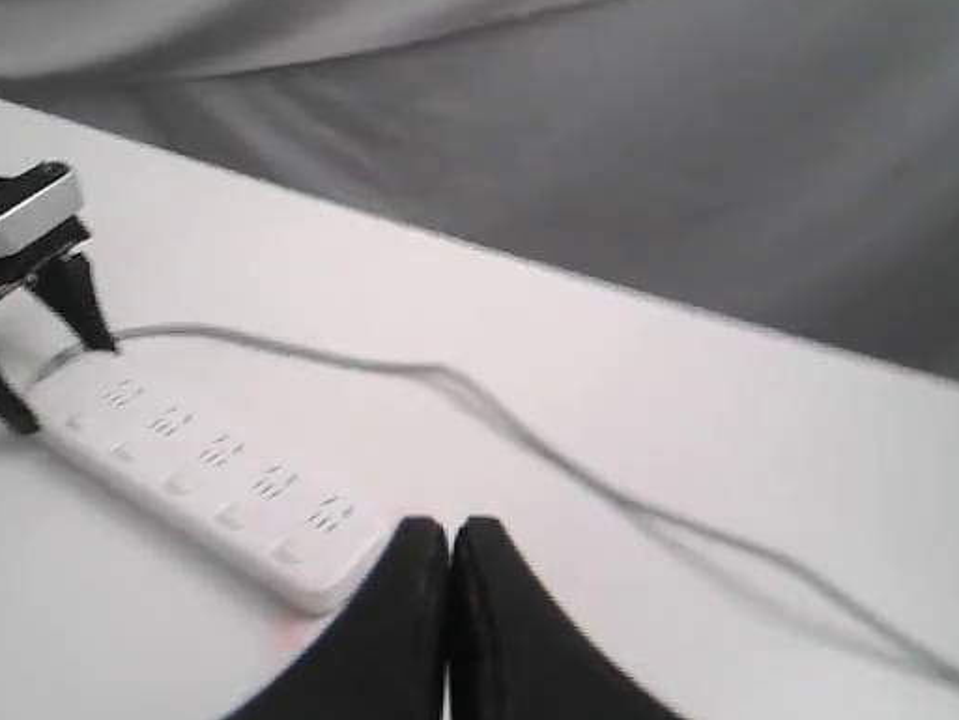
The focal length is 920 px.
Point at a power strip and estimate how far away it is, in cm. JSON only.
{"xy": [292, 528], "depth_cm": 52.0}
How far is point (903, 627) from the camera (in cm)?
52.1
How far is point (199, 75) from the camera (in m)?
1.441
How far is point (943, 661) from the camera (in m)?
0.501
